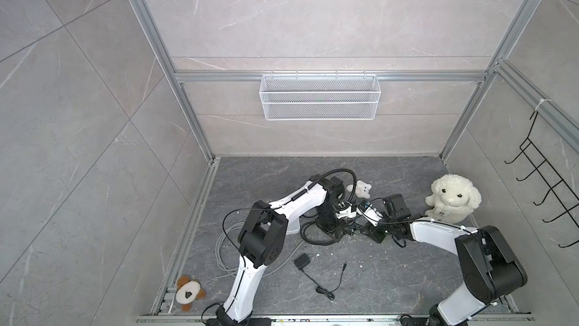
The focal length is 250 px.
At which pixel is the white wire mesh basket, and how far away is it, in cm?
(319, 100), 96.3 cm
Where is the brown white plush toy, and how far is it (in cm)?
(188, 291), 79.9 cm
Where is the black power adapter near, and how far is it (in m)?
(302, 260), 0.875 m
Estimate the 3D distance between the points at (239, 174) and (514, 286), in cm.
104.0
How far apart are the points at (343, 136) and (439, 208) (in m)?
0.526
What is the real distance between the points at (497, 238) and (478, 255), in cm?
6.3
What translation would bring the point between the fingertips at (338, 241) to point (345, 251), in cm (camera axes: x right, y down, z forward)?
3.0, 4.9, 3.7
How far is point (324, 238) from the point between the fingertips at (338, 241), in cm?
8.3
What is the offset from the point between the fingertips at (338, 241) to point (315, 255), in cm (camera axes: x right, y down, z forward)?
-8.1, 5.8, 2.7
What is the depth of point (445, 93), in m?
1.018
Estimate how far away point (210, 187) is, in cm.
112.0
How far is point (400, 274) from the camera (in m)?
0.867
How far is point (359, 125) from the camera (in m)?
1.127
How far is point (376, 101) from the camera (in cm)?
89.7
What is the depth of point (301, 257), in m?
0.882
